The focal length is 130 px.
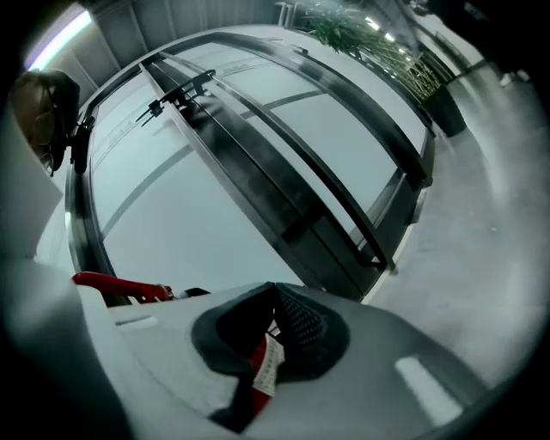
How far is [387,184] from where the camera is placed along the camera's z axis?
516 mm

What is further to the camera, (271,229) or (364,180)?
(364,180)

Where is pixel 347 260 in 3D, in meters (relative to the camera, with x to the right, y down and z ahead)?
(0.249, 0.144, 0.405)

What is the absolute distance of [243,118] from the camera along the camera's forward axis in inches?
17.48

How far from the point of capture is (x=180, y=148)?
399 millimetres

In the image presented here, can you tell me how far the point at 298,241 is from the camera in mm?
392

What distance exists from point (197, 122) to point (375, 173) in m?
0.83

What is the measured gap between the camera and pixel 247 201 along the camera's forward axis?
30.7 cm

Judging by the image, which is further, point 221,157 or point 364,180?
point 364,180

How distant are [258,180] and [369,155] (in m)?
0.57

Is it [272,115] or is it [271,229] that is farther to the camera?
[272,115]

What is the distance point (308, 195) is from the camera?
422 millimetres

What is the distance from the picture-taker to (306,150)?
35.3 cm

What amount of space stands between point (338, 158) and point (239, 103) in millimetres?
505

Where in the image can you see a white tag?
[268, 365]

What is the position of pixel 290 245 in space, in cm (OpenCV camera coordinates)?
(4.3, 7.9, 38.7)

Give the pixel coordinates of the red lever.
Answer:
[120,286]

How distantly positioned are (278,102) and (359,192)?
561mm

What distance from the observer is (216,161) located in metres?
0.32
